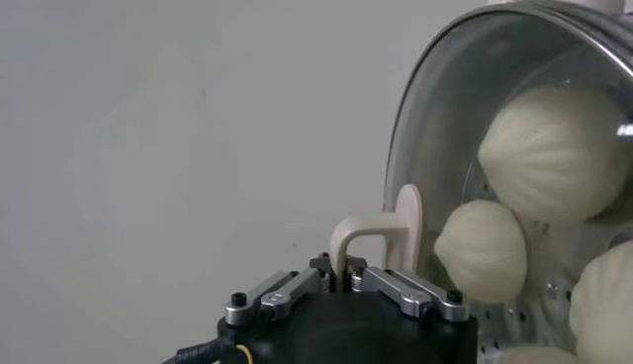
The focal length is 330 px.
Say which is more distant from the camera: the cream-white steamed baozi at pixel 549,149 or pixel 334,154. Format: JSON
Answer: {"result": "pixel 334,154"}
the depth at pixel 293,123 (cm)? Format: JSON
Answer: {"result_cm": 49.1}
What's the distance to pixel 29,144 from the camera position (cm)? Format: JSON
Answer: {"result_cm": 49.6}
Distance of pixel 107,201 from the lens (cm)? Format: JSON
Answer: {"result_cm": 50.7}
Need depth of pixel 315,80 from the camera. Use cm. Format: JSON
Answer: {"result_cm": 48.2}
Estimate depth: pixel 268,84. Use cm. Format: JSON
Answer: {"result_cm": 48.1}
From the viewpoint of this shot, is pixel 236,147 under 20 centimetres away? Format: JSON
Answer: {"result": false}
